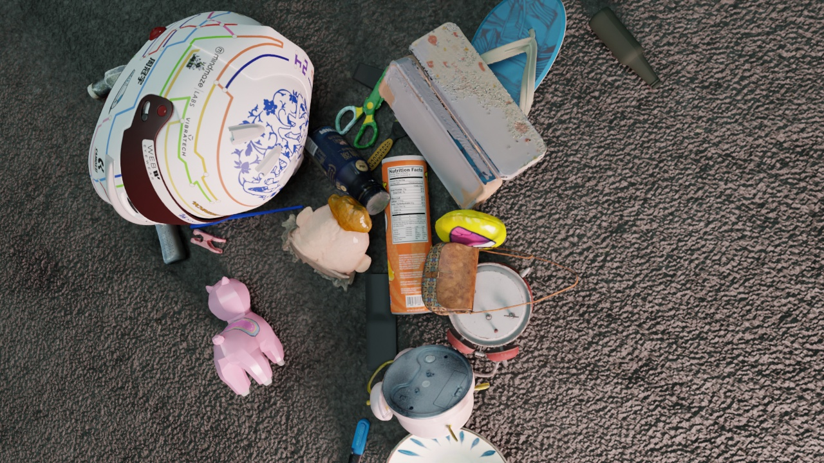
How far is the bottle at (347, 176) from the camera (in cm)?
81.6
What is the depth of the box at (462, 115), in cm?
77.1
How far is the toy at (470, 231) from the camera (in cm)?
77.8
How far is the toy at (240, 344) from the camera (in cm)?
84.7
